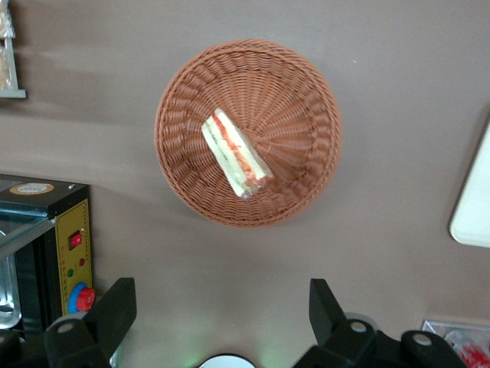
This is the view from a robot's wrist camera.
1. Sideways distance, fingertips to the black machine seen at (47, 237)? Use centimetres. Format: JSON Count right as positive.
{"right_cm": -28.6}
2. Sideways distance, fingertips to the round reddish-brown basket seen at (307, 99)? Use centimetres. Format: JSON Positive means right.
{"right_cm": 11.2}
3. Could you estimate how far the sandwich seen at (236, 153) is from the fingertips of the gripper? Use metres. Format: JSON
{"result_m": 0.288}
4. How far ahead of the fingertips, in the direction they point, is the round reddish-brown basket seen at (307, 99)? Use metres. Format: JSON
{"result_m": 0.343}
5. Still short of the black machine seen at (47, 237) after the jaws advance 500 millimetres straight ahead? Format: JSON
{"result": false}
